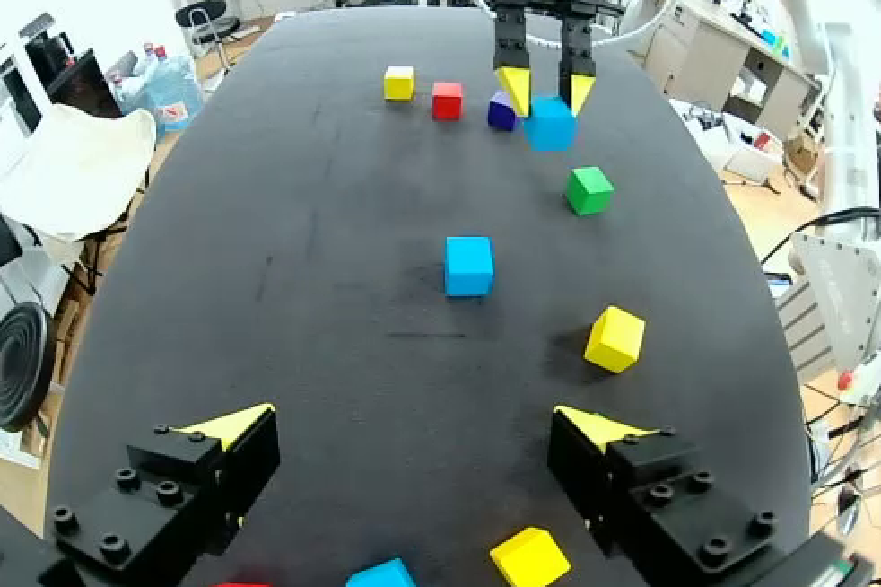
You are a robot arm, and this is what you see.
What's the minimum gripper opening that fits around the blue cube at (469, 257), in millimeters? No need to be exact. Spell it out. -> thirty-one millimetres
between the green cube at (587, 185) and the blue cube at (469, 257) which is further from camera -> the green cube
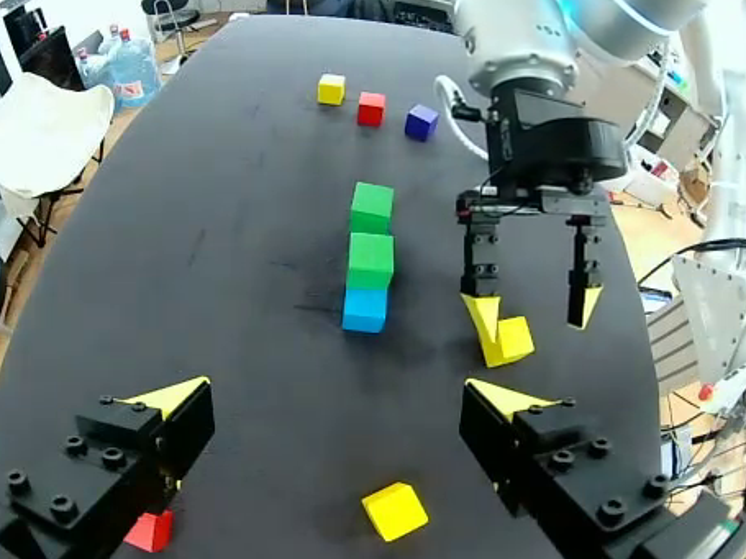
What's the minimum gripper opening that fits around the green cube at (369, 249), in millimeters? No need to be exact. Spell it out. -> twenty-nine millimetres
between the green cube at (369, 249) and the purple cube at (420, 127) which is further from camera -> the purple cube
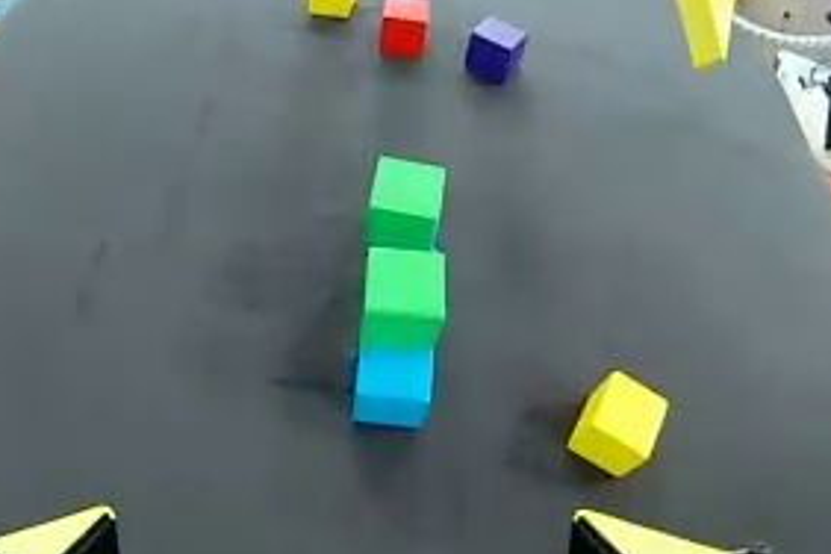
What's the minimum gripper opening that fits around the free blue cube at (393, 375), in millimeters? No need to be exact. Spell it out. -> thirty-one millimetres
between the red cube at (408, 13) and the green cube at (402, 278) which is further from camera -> the red cube
